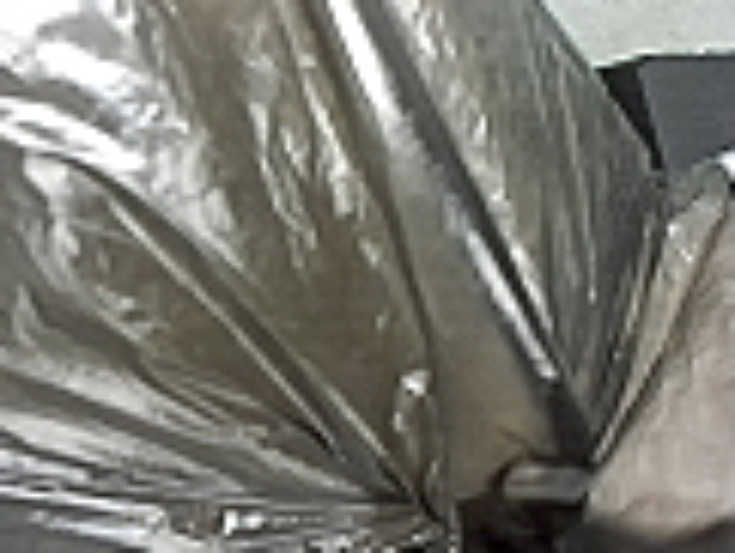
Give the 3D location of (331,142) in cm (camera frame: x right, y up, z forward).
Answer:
(-0.8, 3.2, 13.1)

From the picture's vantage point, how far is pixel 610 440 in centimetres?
13.2

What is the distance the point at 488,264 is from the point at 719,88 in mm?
533

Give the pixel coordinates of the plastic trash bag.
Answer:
(239, 215)

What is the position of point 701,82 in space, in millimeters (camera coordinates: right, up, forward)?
(326, 190, 511)

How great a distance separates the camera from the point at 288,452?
148 millimetres

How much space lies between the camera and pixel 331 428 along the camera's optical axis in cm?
14.5

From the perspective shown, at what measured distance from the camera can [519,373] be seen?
125mm

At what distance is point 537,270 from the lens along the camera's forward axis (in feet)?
0.405

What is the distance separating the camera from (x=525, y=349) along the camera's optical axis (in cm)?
12.4

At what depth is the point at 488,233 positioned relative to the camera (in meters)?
0.122

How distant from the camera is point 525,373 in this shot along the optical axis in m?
0.124
